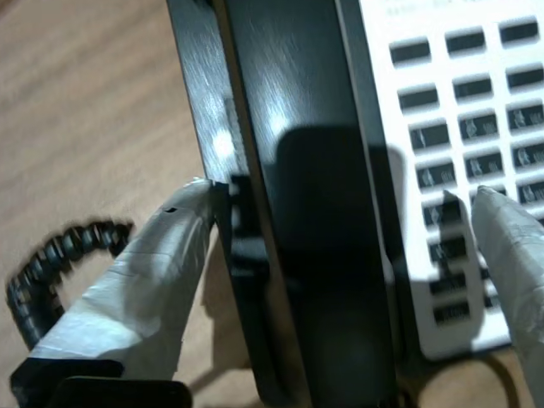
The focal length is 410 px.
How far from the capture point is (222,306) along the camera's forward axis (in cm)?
20.6

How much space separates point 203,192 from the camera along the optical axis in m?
0.103

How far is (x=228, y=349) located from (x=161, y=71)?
0.141m

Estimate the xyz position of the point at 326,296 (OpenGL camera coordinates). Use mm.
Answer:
(16, -28, -122)

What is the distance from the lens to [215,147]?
13.8cm

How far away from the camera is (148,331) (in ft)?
0.210

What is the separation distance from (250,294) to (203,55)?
0.094m

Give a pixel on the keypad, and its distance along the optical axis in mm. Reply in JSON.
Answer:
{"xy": [469, 120], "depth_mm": 165}

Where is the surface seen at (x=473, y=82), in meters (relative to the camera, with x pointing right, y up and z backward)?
(0.082, 0.050, -0.163)

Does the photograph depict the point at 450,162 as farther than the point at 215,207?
Yes

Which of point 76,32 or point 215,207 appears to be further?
point 76,32

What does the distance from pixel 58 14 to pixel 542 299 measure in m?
0.234

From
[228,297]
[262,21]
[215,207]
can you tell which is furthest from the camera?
[228,297]

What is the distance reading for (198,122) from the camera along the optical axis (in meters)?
0.159

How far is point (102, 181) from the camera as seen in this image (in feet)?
0.677

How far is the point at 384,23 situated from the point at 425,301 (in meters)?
0.115

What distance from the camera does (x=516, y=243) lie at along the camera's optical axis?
0.077m

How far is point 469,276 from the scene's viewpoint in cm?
16.9
